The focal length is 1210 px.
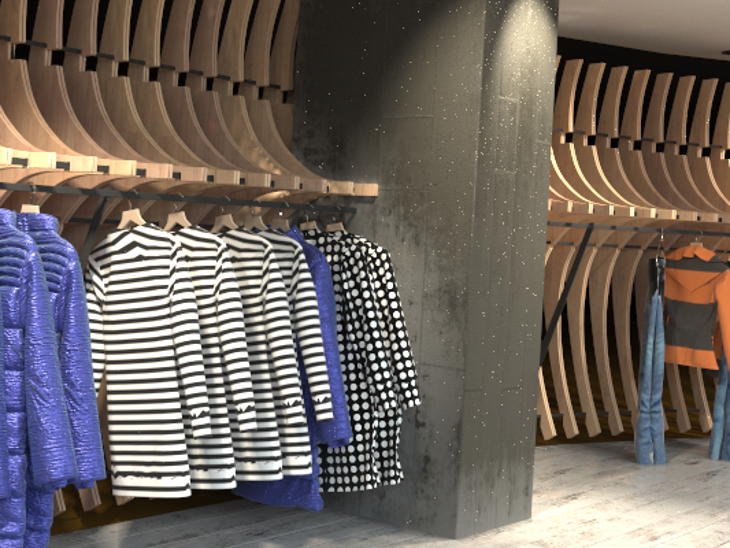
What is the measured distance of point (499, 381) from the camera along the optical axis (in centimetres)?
559

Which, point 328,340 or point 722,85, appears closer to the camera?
point 328,340

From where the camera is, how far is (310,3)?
5.96 metres

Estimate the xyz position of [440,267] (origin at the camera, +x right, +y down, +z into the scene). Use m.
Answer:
(0.34, -0.03, 5.46)

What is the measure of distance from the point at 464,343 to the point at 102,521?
1788mm

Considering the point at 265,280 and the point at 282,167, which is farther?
the point at 282,167

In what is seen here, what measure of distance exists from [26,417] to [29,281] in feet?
1.63

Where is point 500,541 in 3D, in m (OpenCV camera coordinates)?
(0.60, 1.18, 5.42)

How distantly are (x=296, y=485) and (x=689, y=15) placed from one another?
410 cm

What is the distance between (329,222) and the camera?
19.3ft

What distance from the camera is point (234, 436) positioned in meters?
5.00

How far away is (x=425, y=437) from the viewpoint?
5.51 metres

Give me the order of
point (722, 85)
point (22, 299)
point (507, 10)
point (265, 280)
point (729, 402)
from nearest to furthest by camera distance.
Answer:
1. point (22, 299)
2. point (265, 280)
3. point (507, 10)
4. point (729, 402)
5. point (722, 85)

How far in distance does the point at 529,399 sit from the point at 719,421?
8.00 feet

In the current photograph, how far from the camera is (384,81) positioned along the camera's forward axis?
5.67 meters

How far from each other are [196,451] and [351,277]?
3.44ft

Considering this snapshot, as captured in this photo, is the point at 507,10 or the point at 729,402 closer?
the point at 507,10

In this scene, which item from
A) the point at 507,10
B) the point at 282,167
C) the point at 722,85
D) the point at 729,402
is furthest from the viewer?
the point at 722,85

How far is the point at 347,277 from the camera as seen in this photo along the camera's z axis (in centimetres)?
528

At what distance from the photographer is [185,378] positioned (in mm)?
4424

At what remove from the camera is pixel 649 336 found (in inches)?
293

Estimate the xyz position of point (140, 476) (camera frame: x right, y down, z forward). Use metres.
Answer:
(-0.85, 0.76, 4.61)

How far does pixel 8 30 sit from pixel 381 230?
1.88 meters
